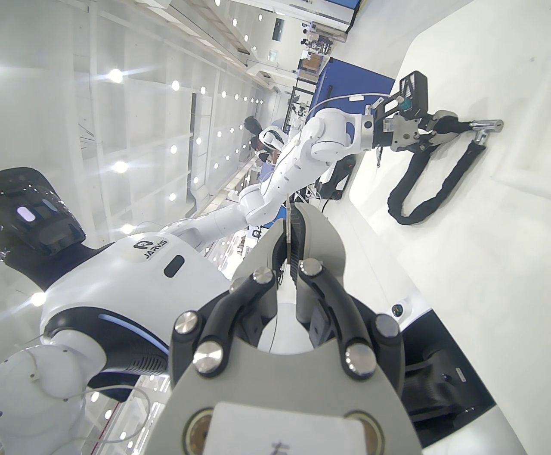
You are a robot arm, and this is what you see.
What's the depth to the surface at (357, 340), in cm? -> 6.1 centimetres or so.
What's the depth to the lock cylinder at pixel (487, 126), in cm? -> 32.3 centimetres or so.
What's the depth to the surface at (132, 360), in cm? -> 36.0 centimetres or so.
